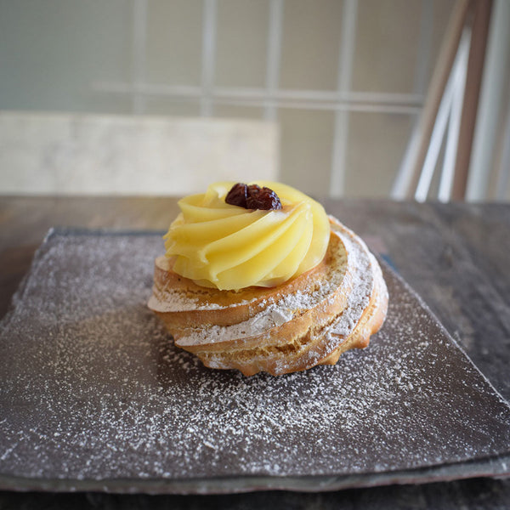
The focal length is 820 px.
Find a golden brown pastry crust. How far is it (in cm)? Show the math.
Pixel: (278, 313)
Edges: (167, 328), (387, 297)
Apparent size = √((387 - 167)² + (328 - 297)²) = 222 px
Actual size ≈ 8.4 cm
Depth = focal length × actual size / apparent size = 820 × 8.4 / 222 = 31.0 cm
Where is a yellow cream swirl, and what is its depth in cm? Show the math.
Pixel: (246, 239)
Edges: (165, 244), (328, 234)
Apparent size = √((328 - 165)² + (244 - 234)²) = 163 px
Actual size ≈ 6.3 cm
Depth = focal length × actual size / apparent size = 820 × 6.3 / 163 = 31.7 cm
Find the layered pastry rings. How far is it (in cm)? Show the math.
Pixel: (266, 280)
Edges: (159, 257), (385, 309)
Apparent size = √((385 - 159)² + (309 - 257)²) = 232 px
Actual size ≈ 8.9 cm
Depth = focal length × actual size / apparent size = 820 × 8.9 / 232 = 31.5 cm
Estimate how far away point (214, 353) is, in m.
0.31
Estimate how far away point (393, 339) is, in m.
0.33
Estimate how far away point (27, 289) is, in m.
0.36
